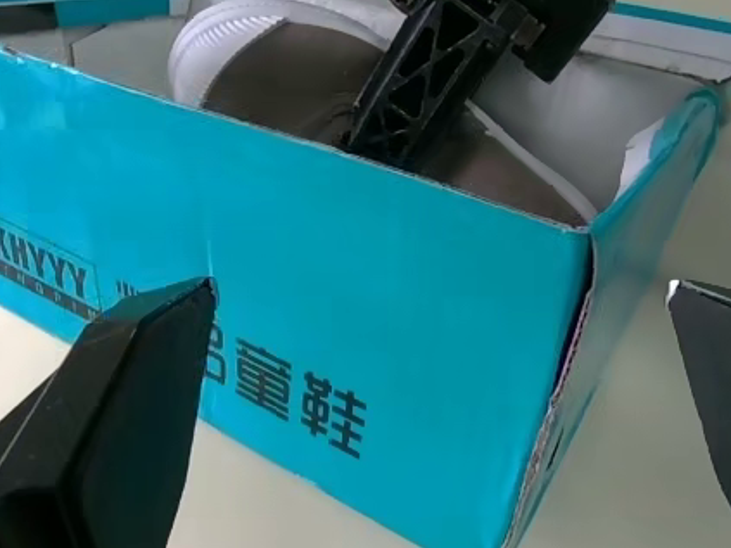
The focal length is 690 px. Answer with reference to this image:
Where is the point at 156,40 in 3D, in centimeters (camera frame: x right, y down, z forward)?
(-6.6, -7.4, 21.6)

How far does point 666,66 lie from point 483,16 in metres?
0.071

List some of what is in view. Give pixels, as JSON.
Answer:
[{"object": "shoe", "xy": [351, 95]}]

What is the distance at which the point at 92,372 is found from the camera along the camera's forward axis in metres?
0.070

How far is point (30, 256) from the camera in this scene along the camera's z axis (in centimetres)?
16.9

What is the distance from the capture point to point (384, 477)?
0.131 meters

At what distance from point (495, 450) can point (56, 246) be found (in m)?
0.112

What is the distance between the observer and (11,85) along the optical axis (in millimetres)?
142

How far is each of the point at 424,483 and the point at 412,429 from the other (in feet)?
0.038

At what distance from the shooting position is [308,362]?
131 millimetres

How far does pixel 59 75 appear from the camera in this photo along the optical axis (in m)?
0.132

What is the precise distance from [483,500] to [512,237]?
0.171 ft

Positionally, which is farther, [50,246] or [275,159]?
[50,246]

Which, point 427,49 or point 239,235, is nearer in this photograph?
point 239,235

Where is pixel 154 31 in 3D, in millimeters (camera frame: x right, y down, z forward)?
(-67, -77, 217)

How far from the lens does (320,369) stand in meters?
0.130

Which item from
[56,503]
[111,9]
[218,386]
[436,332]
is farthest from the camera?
[111,9]

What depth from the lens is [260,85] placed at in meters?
0.184
